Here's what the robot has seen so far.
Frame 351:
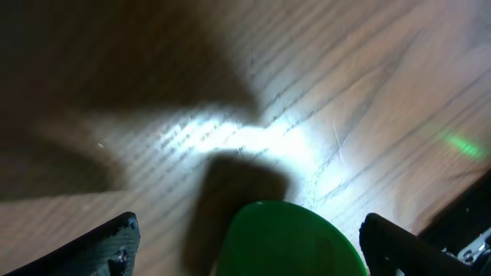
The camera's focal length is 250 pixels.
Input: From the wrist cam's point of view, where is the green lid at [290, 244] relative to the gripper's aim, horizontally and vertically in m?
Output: Translate 0.019 m right and 0.014 m down.
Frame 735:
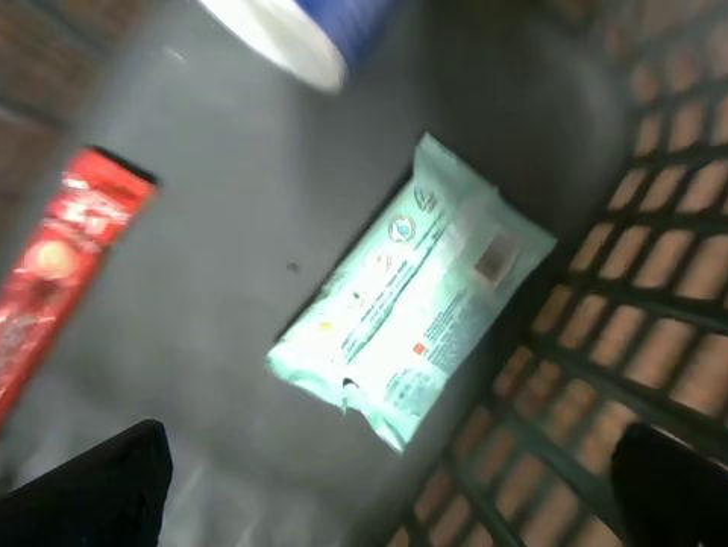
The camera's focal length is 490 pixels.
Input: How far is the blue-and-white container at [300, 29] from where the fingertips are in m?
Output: The blue-and-white container at [300, 29] is 0.160 m away.
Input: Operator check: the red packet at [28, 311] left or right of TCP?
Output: I'd say left.
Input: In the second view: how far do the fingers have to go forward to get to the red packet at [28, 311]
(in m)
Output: Around 0.125 m forward.
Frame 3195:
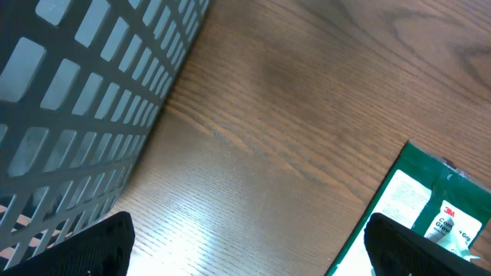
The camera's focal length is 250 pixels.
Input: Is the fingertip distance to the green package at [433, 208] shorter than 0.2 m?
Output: no
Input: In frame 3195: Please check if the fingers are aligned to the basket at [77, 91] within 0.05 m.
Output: no
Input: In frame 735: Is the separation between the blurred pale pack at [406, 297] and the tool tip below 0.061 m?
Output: no
